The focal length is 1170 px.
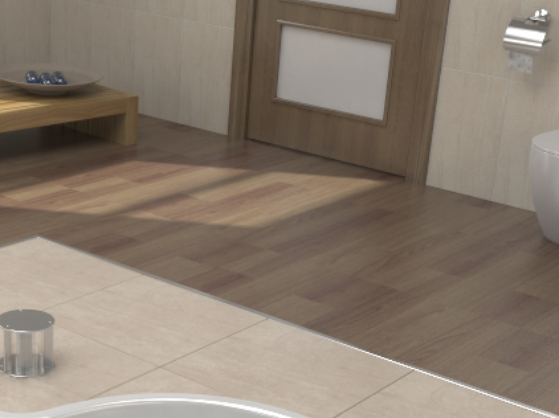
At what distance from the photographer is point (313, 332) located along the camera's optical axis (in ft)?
11.2

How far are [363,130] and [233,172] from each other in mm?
621

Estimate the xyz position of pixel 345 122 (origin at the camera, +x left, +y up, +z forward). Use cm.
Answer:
(-29, 38, 526)

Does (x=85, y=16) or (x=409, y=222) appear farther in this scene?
(x=85, y=16)

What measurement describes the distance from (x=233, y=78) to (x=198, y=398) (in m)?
2.85

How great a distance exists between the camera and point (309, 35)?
531 cm

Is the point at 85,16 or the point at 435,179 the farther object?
the point at 85,16

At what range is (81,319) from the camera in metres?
3.37

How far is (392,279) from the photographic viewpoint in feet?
12.8

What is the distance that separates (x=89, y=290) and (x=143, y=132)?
2071 millimetres

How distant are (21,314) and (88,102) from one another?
219 centimetres

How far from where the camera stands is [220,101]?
18.5 ft

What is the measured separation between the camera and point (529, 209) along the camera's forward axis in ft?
15.8

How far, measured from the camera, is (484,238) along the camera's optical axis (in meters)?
4.41

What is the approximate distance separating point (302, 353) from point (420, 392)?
0.36 metres

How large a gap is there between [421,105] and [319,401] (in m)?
2.26

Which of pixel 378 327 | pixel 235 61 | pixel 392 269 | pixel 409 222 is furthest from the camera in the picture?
pixel 235 61

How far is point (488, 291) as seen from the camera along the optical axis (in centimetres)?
387

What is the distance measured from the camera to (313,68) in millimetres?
5329

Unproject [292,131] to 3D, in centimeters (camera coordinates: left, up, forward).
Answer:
(-6, 35, 544)

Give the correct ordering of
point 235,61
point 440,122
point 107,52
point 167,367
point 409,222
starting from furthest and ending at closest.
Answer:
1. point 107,52
2. point 235,61
3. point 440,122
4. point 409,222
5. point 167,367

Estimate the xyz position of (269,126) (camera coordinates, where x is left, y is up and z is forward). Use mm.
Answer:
(48, 380, 5510)

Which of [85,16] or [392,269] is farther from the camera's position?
[85,16]
